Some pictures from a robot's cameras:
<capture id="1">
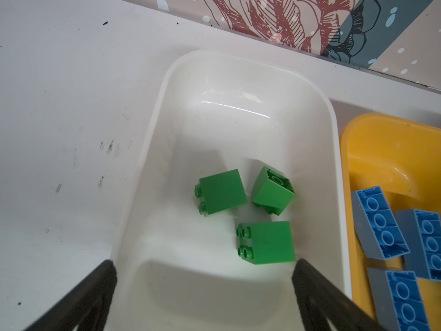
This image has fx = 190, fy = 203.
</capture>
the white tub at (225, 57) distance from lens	19 cm
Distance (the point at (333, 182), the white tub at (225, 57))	15 cm
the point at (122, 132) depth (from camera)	20 cm
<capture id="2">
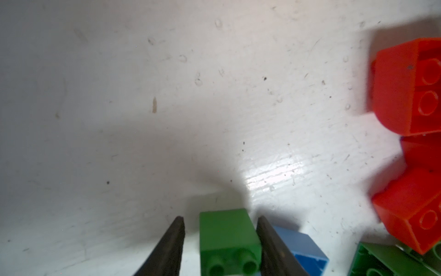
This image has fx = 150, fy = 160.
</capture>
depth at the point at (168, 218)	10 cm
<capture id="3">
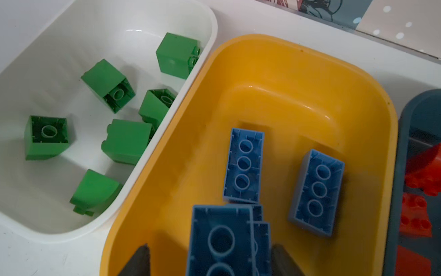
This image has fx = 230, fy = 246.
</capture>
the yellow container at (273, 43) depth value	21 cm
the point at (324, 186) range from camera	21 cm
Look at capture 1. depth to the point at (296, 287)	10 cm
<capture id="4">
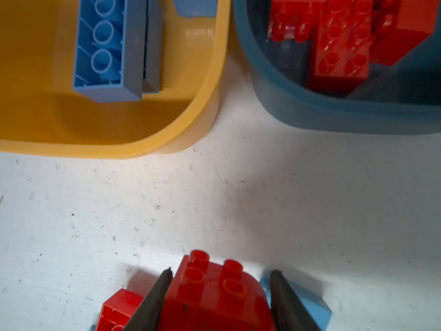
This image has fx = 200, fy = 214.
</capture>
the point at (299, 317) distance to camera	6 cm
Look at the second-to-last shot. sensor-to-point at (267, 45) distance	22 cm
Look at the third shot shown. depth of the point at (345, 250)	18 cm
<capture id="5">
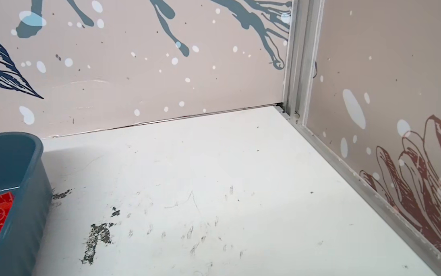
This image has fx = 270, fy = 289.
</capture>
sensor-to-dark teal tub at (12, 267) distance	19 cm
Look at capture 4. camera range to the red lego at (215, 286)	8 cm
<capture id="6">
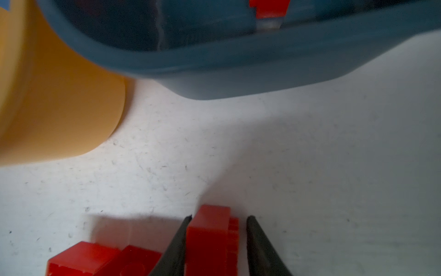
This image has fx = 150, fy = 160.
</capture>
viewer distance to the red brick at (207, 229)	7 cm
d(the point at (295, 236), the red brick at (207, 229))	6 cm
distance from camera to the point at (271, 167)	10 cm
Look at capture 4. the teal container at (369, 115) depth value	8 cm
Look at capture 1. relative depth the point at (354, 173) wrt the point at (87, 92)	4 cm
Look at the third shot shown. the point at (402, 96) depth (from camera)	27 cm
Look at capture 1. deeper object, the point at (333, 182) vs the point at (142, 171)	The point at (333, 182)
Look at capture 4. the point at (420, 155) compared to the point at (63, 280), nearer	The point at (420, 155)
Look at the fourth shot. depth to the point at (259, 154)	15 cm
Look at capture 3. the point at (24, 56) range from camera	20 cm
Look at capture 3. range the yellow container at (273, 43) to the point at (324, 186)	13 cm
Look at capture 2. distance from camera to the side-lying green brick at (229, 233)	8 cm
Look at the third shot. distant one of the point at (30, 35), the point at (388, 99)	The point at (30, 35)
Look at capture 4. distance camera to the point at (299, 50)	15 cm
